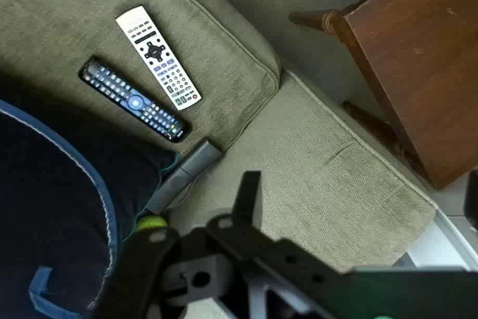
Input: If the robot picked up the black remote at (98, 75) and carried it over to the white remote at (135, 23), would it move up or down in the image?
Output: up
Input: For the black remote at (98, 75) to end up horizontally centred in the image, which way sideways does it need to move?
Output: right
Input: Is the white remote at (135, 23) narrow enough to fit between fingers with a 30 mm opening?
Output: No.
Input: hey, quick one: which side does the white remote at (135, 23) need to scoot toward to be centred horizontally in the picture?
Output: right
